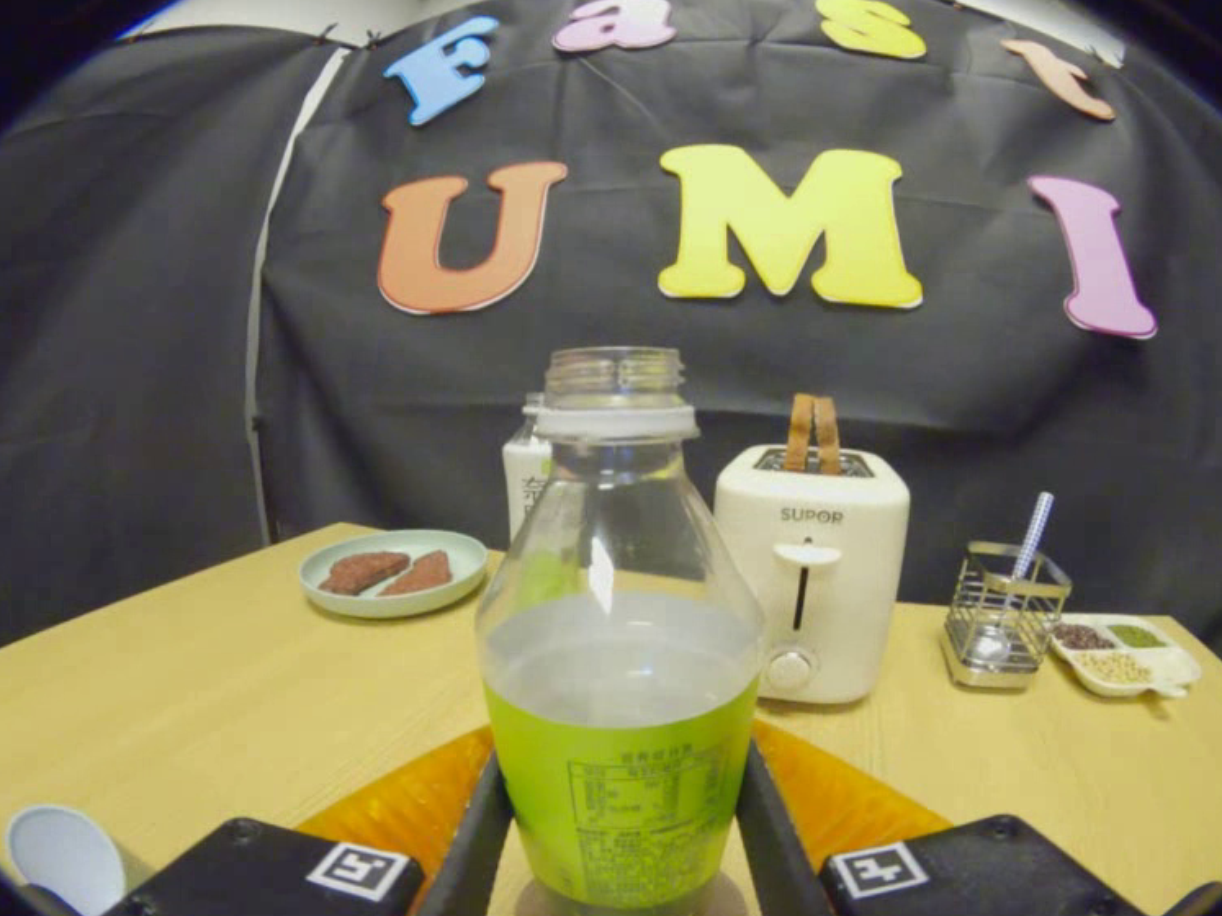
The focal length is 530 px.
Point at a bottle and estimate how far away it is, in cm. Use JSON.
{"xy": [617, 617], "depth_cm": 10.4}
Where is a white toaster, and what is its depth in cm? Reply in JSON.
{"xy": [813, 527], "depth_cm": 31.2}
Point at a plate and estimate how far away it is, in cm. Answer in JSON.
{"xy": [370, 604], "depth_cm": 45.0}
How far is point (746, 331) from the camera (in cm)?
57.3
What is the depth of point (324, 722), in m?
0.302
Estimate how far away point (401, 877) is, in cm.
6.4
